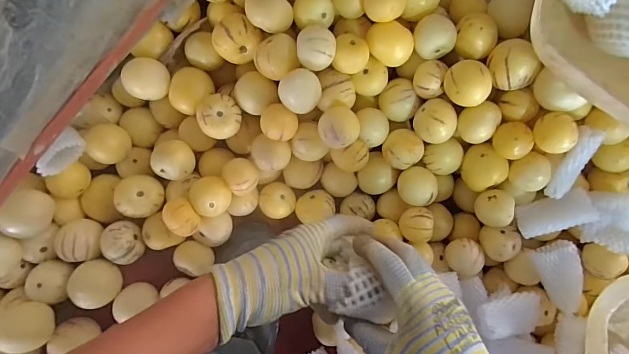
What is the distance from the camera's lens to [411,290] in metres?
0.288

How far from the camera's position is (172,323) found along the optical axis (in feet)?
0.908

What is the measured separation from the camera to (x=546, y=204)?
0.460 m

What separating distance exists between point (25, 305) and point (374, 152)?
17.58 inches

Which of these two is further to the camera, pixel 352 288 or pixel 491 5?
pixel 491 5

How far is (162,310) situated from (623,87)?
46.6cm

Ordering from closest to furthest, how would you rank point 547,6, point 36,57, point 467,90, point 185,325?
point 36,57
point 185,325
point 547,6
point 467,90

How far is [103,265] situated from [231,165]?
0.198 m

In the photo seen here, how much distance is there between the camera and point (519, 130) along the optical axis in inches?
16.06

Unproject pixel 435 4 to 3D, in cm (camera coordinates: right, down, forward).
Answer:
(14.2, -20.2, 42.3)

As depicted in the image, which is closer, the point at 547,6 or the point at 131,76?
the point at 547,6

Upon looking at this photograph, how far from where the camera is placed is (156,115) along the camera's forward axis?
49.5 centimetres

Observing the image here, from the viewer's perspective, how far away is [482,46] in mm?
416

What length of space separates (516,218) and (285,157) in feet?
1.008

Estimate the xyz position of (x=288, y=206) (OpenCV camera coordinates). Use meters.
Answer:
(-0.034, 0.040, 0.506)

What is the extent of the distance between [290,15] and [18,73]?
0.291 m

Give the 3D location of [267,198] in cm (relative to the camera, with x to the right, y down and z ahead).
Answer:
(-6.1, 2.8, 50.2)

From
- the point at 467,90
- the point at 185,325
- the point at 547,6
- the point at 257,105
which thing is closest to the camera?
the point at 185,325

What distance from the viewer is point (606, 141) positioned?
411 mm

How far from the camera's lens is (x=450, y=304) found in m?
0.289

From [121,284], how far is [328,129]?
1.057 feet

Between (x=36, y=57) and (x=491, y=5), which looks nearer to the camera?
(x=36, y=57)

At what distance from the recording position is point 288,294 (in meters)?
0.290
